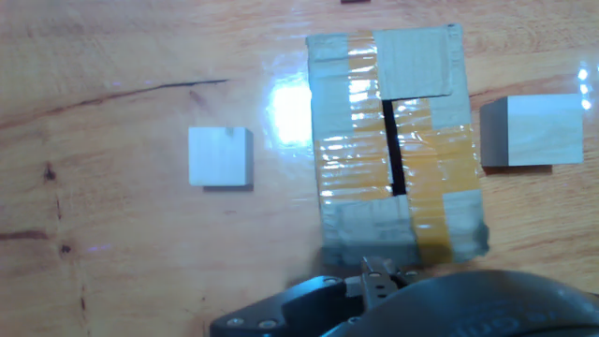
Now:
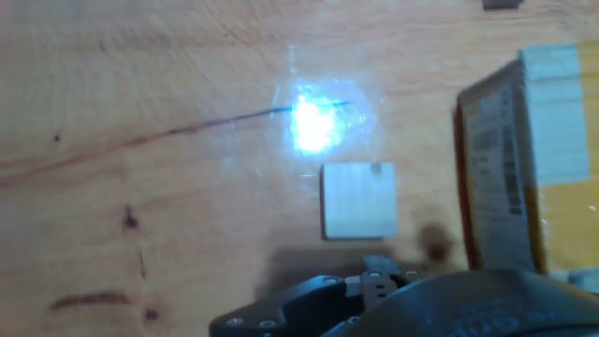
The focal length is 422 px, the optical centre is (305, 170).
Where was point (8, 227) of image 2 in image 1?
out of view
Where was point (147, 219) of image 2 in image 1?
[63, 173]
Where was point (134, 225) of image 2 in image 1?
[52, 177]
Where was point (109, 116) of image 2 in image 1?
[33, 89]
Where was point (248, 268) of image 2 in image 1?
[143, 213]
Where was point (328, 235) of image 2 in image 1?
[192, 183]
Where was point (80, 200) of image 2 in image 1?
[11, 157]
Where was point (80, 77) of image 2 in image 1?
[12, 58]
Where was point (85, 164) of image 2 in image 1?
[15, 128]
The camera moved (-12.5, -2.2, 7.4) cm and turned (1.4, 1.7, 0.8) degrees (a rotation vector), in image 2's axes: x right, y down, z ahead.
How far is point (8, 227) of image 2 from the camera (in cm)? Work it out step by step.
Match in image 1: out of view, so can't triangulate
Depth ≈ 33.5 cm
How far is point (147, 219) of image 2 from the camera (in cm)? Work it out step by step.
Match in image 1: (63, 173)
Lens distortion: small
With the camera's turn undone = (63, 173) rotated by (-1.4, -1.7, -0.8) degrees = (46, 187)
Disparity in x = 46 - 147 = -101 px
Pixels from centre = 46 - 305 = -259 px
Depth = (focal length · move right - pixels from centre · move ahead) / disparity = (422 · (-12.5) - (-259) · 7.4) / (-101) = (-5275 - (-1916.6)) / (-101) = -3358.4 / (-101) = 33.3 cm
